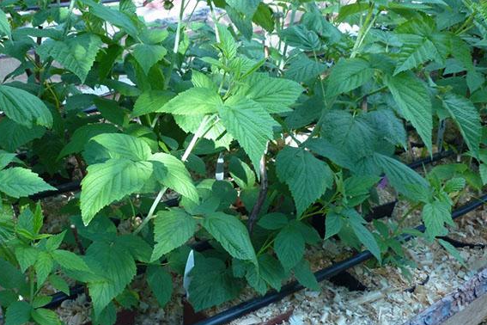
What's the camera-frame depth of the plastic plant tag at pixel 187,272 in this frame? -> Depth: 1.79 m.
